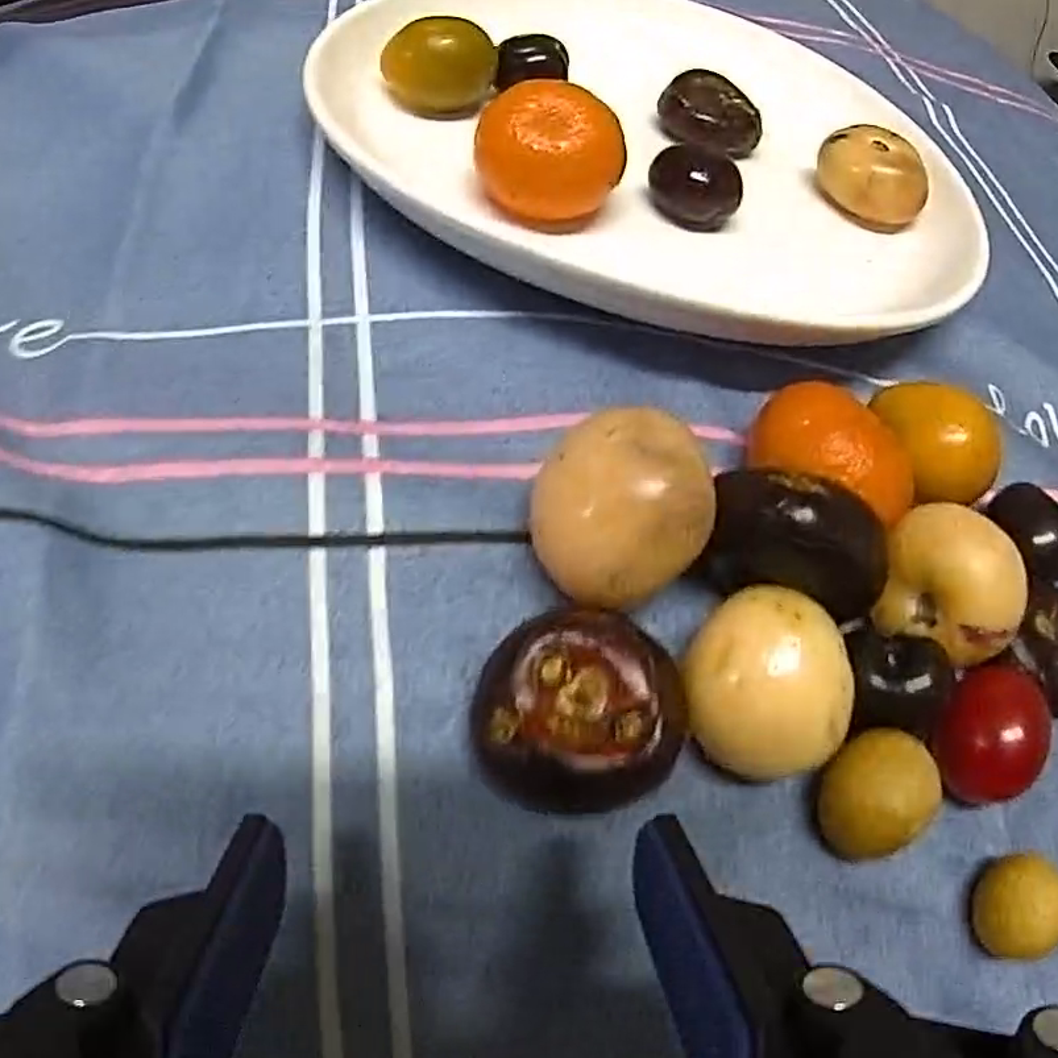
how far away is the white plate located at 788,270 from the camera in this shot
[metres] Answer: Approximately 0.239 metres.
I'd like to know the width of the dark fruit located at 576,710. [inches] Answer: Approximately 1.6 inches.
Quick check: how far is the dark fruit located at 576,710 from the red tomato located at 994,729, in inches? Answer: Approximately 3.9 inches.
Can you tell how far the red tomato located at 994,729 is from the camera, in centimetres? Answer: Approximately 15.3 centimetres.
